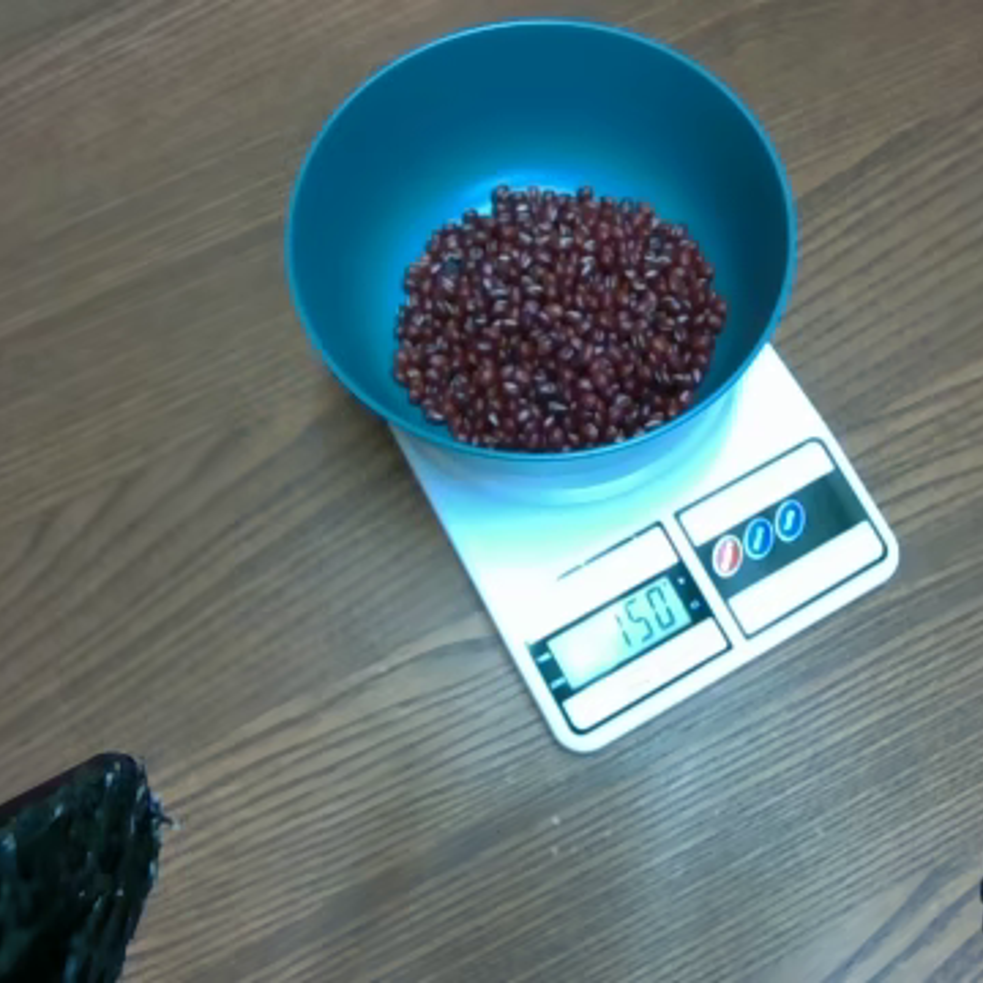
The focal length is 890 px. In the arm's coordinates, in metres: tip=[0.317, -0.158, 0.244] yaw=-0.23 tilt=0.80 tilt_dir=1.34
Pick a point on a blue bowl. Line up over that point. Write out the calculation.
Blue bowl: pixel (528, 110)
Where the gripper would land: (579, 811)
Gap right in the picture ≈ -0.024 m
Gap up in the picture ≈ 0.255 m
Picture right, in the arm's axes = (cos(yaw), sin(yaw)) = (cos(-0.23), sin(-0.23)) = (0.974, -0.228)
Picture up, in the arm's axes = (-sin(yaw), cos(yaw)) = (0.228, 0.974)
Move = gap right × picture right + gap up × picture up = -0.024 × (0.974, -0.228) + 0.255 × (0.228, 0.974) = (0.035, 0.254) m
Target = tip + move = (0.317, -0.158) + (0.035, 0.254) = (0.352, 0.096) m
Distance to move = √(0.035² + 0.254²) = 0.256 m
Lined up before the move (within 0.02 m)? 0.256 ≥ 0.02, so no
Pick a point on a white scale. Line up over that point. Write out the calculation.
White scale: pixel (806, 558)
Where the gripper would land: (579, 811)
Gap right in the picture ≈ 0.087 m
Gap up in the picture ≈ 0.093 m
Picture right, in the arm's axes = (cos(yaw), sin(yaw)) = (cos(-0.23), sin(-0.23)) = (0.974, -0.228)
Picture up, in the arm's axes = (-sin(yaw), cos(yaw)) = (0.228, 0.974)
Move = gap right × picture right + gap up × picture up = 0.087 × (0.974, -0.228) + 0.093 × (0.228, 0.974) = (0.106, 0.071) m
Target = tip + move = (0.317, -0.158) + (0.106, 0.071) = (0.423, -0.087) m
Distance to move = √(0.106² + 0.071²) = 0.128 m
Lined up before the move (within 0.02 m)? 0.128 ≥ 0.02, so no
